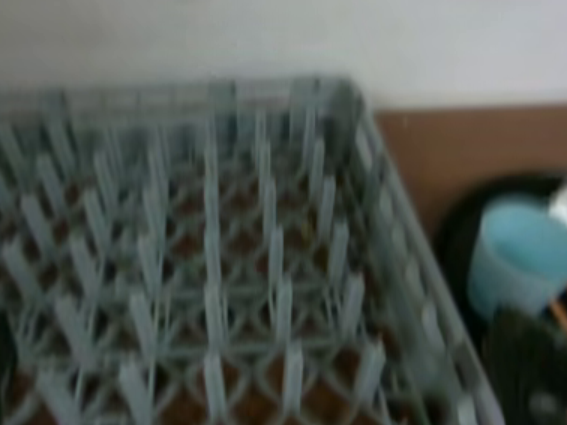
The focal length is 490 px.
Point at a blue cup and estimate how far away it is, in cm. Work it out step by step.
Position in the image: (522, 256)
Edges: (470, 303), (553, 220)
Size in pixels = √((553 - 470)² + (303 - 220)²) = 117 px
Actual size ≈ 9.9 cm
Depth = focal length · actual size / size in pixels = 490 · 9.9 / 117 = 41.5 cm
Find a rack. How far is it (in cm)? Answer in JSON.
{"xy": [162, 233], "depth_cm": 48.4}
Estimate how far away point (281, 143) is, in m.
0.597
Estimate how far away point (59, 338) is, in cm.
40.5
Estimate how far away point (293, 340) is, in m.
0.406
